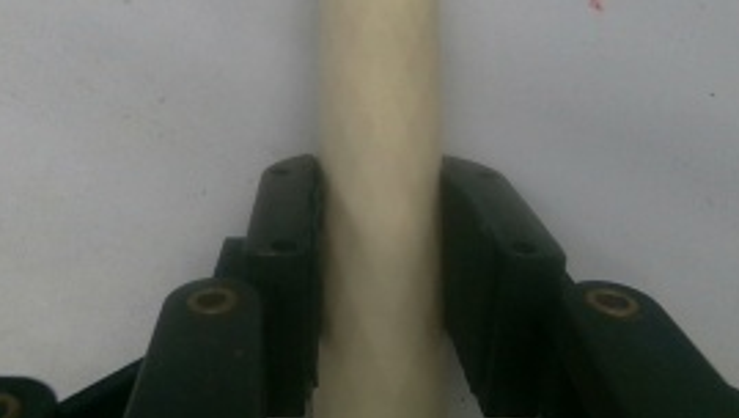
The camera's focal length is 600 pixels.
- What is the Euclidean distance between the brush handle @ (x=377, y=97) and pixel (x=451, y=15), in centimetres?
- Somewhere around 4.7 centimetres.
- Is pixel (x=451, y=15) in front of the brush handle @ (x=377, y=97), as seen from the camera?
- no
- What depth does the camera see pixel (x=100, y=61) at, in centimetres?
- It's 11.7 centimetres away.
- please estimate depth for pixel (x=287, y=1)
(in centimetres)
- Looks like 12.5 centimetres.
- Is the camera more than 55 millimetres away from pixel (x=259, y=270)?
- yes
